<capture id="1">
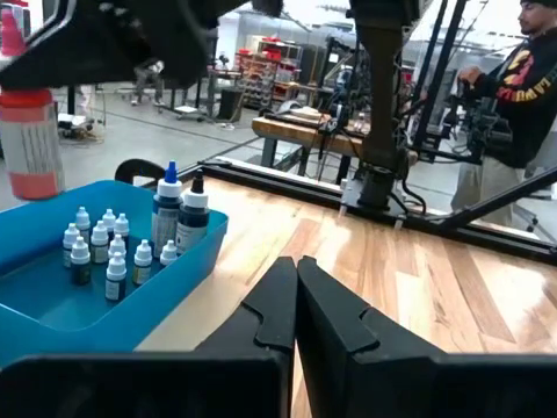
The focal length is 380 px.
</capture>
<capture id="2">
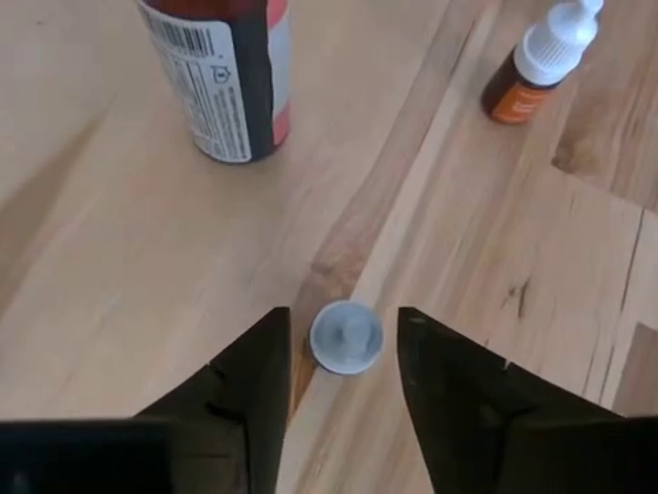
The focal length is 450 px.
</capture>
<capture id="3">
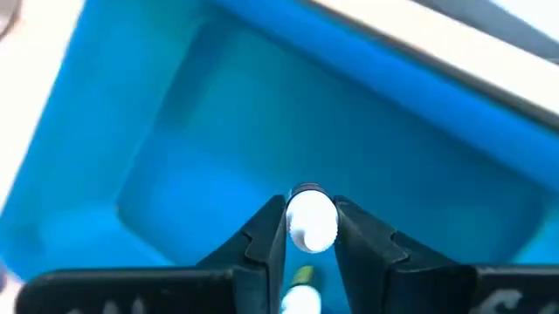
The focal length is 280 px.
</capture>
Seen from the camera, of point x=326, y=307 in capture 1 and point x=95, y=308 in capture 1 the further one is point x=95, y=308 in capture 1.
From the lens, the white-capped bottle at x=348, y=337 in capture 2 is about 13.3 cm away.
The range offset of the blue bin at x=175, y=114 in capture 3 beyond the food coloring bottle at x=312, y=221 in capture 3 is 10.6 cm.
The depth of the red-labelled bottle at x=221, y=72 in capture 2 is 10.3 cm.
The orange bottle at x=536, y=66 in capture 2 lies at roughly 13.7 cm from the camera.
